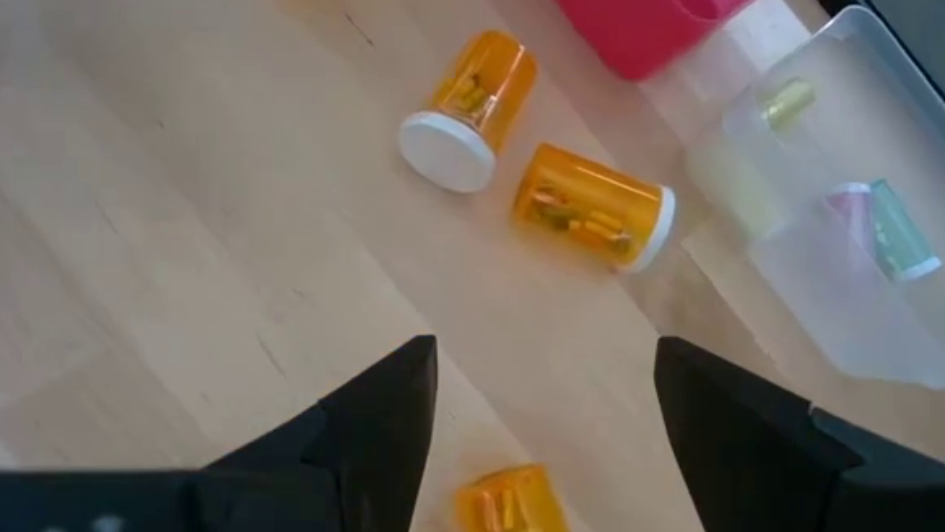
> How far ahead of the fingertips, along the gripper's axis, is the orange bottle?
67 mm.
> With depth held fixed, what translation aligns the gripper with the orange bottle?
Left 8 mm, down 115 mm.
